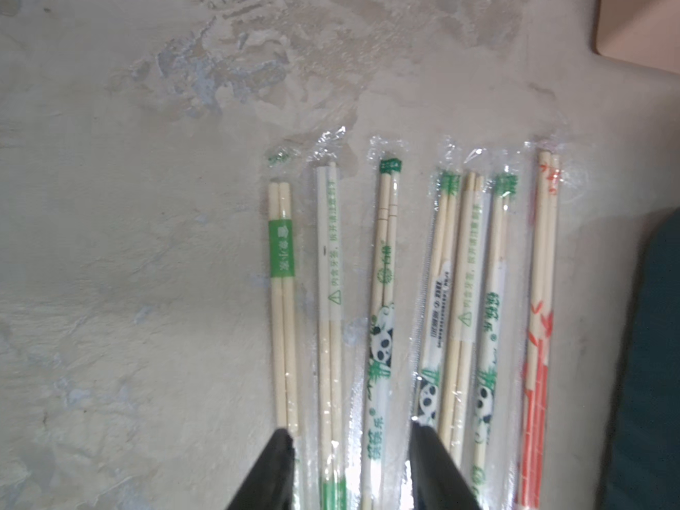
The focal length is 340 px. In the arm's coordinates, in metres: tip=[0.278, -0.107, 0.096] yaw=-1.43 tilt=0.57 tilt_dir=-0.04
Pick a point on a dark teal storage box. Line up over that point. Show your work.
Dark teal storage box: at (676, 472)
Where the gripper would land: (340, 376)
Gap right in the image ≈ 0.132 m
Gap up in the image ≈ -0.029 m
Image right, in the arm's axes = (cos(yaw), sin(yaw)) = (cos(-1.43), sin(-1.43)) = (0.140, -0.990)
Image up, in the arm's axes = (-sin(yaw), cos(yaw)) = (0.990, 0.140)
Move = gap right × image right + gap up × image up = 0.132 × (0.140, -0.990) + (-0.029) × (0.990, 0.140) = (-0.010, -0.135) m
Target = tip + move = (0.278, -0.107) + (-0.010, -0.135) = (0.268, -0.242) m
Distance to move = √((-0.010)² + (-0.135)²) = 0.135 m
Already lined up (within 0.02 m)? 0.135 ≥ 0.02, so no
